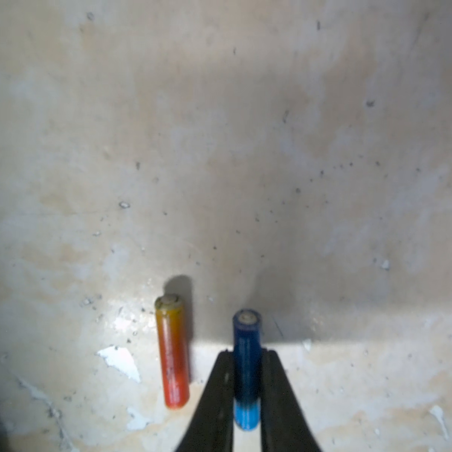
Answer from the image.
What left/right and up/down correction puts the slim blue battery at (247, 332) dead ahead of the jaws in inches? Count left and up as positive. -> -0.1, 0.7
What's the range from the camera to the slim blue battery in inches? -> 3.4
